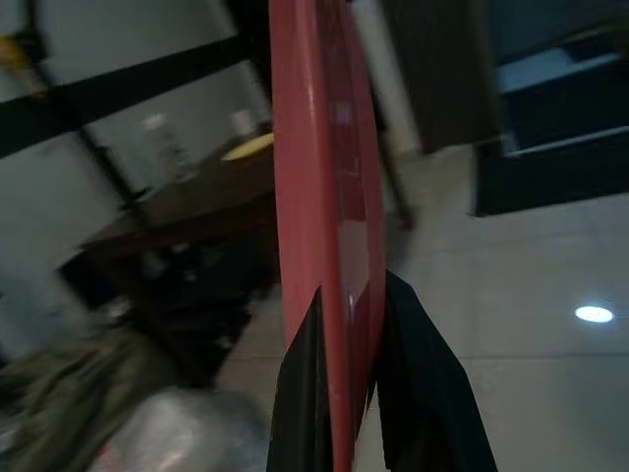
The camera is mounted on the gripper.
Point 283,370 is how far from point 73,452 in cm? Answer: 123.0 centimeters
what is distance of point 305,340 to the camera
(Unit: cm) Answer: 7.3 centimeters
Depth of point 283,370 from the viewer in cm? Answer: 7.6 centimeters
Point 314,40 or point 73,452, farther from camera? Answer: point 73,452
